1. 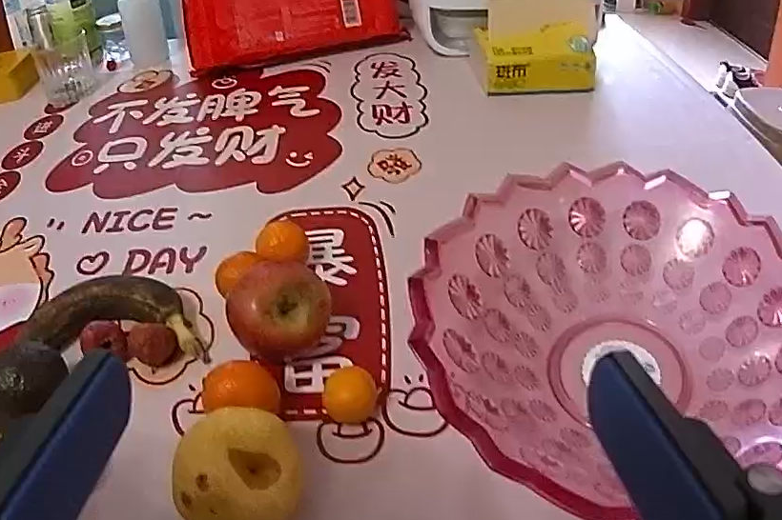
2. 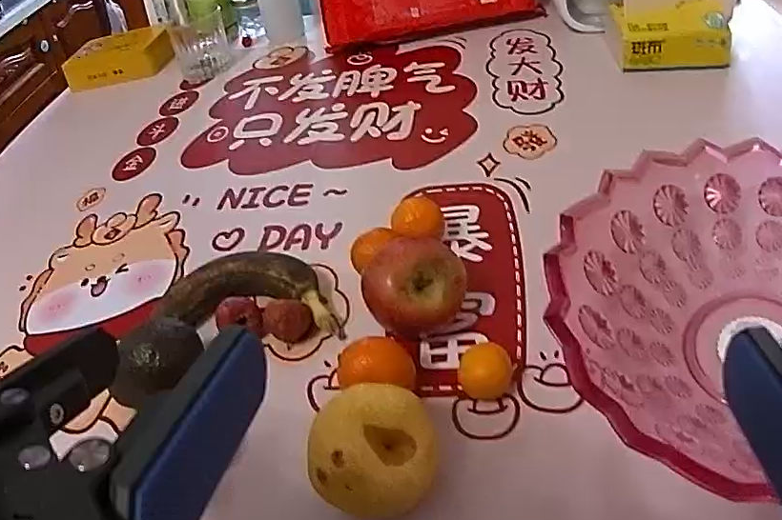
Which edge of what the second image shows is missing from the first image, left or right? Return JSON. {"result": "left"}
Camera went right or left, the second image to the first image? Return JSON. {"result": "right"}
